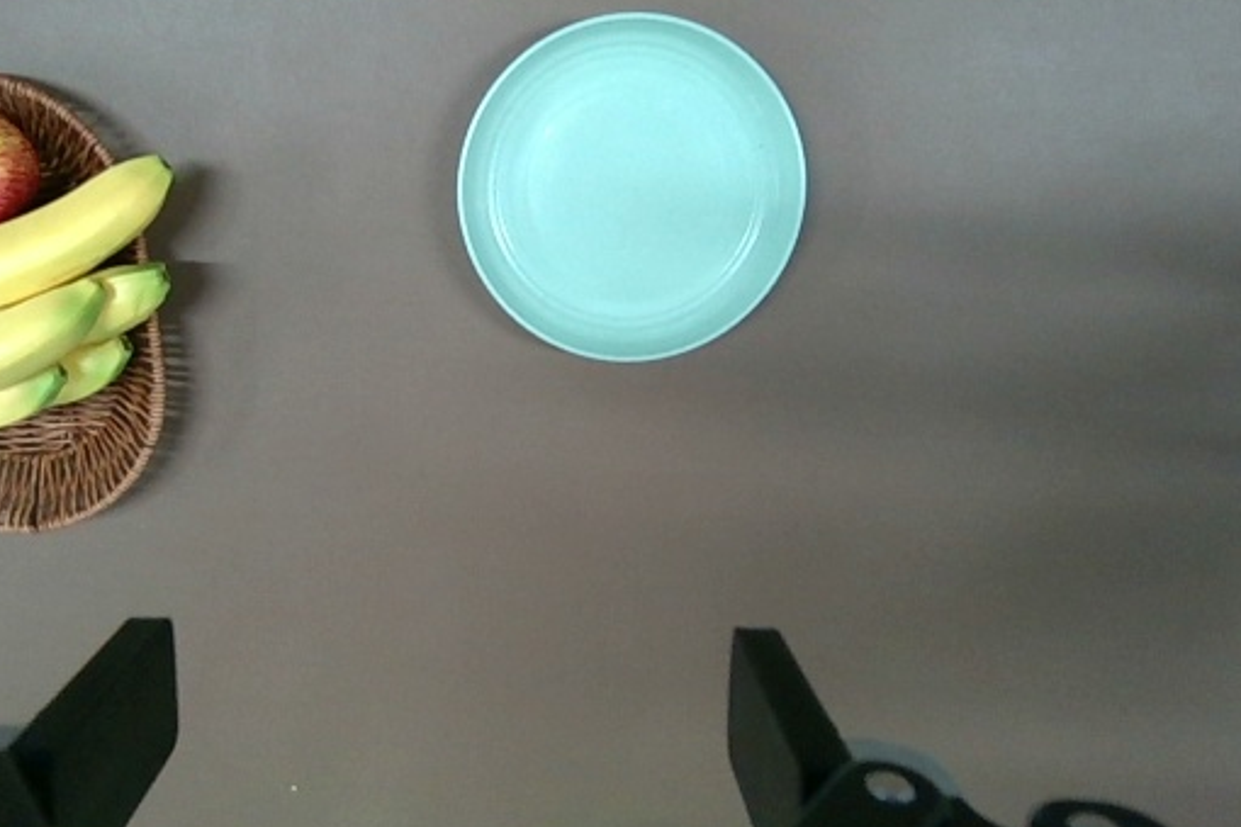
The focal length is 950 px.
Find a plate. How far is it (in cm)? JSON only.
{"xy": [633, 178], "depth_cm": 55.5}
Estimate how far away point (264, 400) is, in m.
0.596
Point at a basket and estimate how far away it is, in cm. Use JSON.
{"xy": [54, 470], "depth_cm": 59.3}
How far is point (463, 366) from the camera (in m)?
0.589
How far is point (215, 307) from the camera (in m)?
0.583
